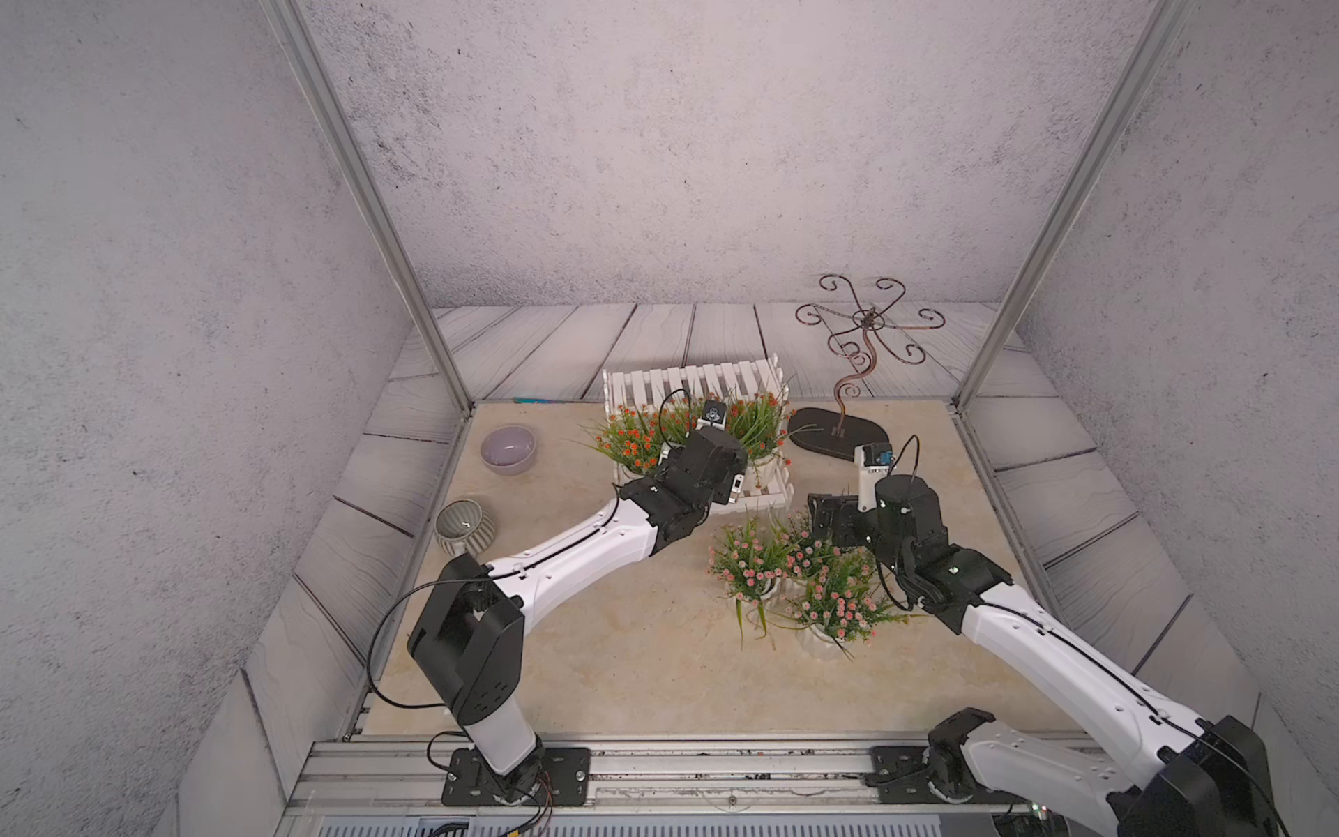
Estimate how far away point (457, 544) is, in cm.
92.1
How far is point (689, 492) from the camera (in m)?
0.64
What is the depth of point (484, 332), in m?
1.13
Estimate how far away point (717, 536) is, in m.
0.88
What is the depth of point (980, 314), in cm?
109.2
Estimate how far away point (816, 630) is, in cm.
81.0
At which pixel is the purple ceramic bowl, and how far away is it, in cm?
(505, 449), 110.3 cm
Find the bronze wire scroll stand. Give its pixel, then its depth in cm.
(870, 321), 92.3 cm
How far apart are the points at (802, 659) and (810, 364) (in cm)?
63.6
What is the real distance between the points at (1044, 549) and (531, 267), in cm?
111.6
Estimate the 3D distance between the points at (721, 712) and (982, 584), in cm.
45.1
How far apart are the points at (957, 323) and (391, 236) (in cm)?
112.2
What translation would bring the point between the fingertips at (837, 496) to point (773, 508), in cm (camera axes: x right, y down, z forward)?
-9.4, 2.2, 2.6
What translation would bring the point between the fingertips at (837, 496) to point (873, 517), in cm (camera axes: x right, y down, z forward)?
1.2, 1.5, -12.5
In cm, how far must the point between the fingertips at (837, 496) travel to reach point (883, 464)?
14.0
